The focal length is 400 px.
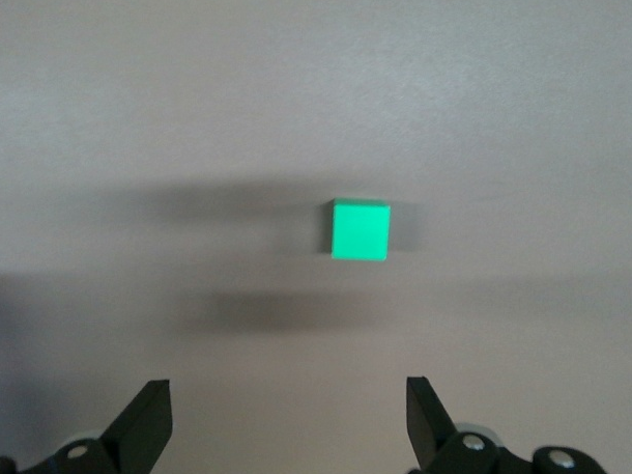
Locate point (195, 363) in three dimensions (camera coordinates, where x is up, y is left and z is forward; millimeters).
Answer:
(-103, 98, 323)

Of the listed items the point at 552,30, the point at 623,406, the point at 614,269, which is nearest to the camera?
the point at 552,30

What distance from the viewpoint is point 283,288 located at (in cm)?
30.5

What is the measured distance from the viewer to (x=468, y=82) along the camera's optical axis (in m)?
0.265

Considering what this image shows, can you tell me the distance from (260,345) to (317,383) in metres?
0.056

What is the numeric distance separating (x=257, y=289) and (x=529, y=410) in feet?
0.787

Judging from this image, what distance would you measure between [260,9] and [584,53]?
0.694ft

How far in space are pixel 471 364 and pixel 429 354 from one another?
3.5cm

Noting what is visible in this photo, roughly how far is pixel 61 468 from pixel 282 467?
0.288 meters

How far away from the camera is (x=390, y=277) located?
30.0 centimetres

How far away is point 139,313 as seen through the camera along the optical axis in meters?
0.315

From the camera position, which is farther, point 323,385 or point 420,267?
point 323,385

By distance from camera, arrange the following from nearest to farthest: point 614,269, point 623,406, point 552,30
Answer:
1. point 552,30
2. point 614,269
3. point 623,406

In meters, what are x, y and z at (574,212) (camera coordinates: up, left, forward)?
(0.018, -0.183, 0.282)

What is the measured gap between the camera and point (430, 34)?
0.849 ft

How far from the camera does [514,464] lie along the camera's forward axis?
0.334 ft

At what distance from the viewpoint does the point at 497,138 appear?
0.894 feet

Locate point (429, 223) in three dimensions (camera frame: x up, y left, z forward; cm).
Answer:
(1.0, -8.2, 28.9)

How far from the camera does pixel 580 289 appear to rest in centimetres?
29.5

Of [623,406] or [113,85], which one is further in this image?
[623,406]

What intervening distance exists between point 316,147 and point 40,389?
307mm

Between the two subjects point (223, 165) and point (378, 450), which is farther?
point (378, 450)

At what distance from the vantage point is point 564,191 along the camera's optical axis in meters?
0.279
